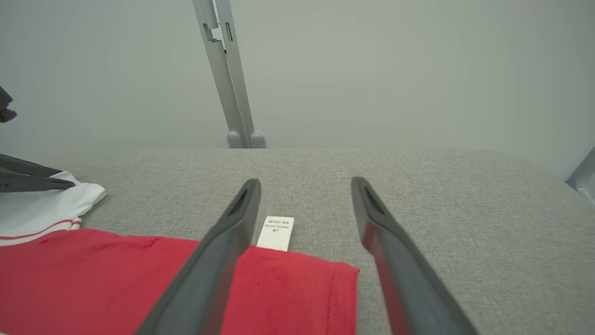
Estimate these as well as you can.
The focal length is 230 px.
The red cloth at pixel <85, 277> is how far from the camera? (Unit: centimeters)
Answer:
It's roughly 17.6 cm from the lens.
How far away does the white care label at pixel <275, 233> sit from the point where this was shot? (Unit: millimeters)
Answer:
201 mm or so.
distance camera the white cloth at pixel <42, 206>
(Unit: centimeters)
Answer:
Somewhere near 24.2 cm.
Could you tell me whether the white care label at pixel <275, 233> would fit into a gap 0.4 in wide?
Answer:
no
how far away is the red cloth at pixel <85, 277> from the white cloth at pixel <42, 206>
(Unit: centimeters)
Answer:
Best guess: 14.1 cm.
